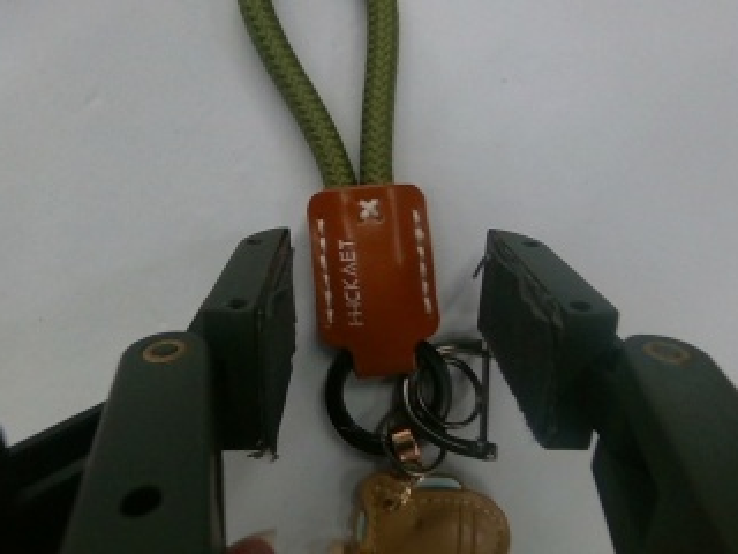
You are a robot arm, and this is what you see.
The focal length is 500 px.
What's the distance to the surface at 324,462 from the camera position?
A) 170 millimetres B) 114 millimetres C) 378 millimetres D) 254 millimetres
B) 114 millimetres
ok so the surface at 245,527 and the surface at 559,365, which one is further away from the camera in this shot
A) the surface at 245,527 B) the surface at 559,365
A) the surface at 245,527
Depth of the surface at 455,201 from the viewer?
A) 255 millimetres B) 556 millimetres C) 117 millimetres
C) 117 millimetres
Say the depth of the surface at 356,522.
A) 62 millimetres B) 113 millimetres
B) 113 millimetres
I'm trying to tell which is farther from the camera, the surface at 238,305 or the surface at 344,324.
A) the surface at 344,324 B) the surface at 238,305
A) the surface at 344,324
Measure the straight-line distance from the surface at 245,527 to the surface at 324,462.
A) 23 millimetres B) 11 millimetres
A) 23 millimetres
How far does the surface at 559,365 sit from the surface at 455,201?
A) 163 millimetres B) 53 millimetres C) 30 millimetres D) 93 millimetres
B) 53 millimetres
